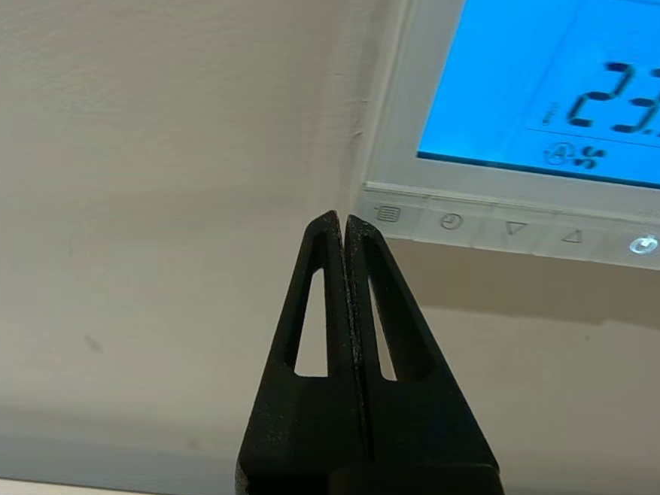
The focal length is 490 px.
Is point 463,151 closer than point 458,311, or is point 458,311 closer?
point 463,151

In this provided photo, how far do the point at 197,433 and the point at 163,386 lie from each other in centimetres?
4.3

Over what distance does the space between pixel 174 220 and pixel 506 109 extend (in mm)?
95

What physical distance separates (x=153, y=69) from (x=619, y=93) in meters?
0.101

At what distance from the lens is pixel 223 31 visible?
0.351ft

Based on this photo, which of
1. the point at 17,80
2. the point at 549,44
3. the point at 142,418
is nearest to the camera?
the point at 549,44

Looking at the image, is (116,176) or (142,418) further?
(142,418)

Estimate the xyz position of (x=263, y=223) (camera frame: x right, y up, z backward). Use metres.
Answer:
(-0.020, 0.007, -0.145)

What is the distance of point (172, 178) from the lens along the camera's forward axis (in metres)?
0.134

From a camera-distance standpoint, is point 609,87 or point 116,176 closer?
point 609,87

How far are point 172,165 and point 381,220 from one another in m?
0.058

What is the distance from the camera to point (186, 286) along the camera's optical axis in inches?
6.47

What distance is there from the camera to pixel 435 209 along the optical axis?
0.392 ft

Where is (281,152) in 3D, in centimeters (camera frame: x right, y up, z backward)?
(-1.3, 2.5, -12.8)

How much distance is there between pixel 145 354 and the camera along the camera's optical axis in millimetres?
193

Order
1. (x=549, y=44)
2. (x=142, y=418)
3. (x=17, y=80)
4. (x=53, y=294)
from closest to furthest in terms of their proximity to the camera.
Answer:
(x=549, y=44) → (x=17, y=80) → (x=53, y=294) → (x=142, y=418)

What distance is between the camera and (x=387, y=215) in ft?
0.397

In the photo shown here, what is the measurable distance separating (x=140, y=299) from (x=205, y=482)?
0.503ft

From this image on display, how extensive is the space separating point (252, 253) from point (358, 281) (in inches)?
2.31

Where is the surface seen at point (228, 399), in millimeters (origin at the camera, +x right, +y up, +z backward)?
(-46, -68, -216)

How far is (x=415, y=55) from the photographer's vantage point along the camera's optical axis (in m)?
0.095

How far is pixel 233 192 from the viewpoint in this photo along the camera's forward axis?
5.41 inches

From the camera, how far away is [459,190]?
0.381 ft
